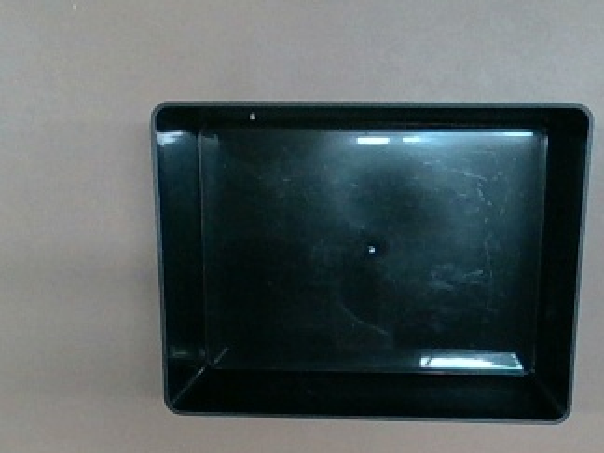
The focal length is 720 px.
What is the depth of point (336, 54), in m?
0.607
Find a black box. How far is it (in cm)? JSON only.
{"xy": [371, 114], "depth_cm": 56.7}
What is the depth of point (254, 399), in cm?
60.0
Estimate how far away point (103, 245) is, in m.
0.655
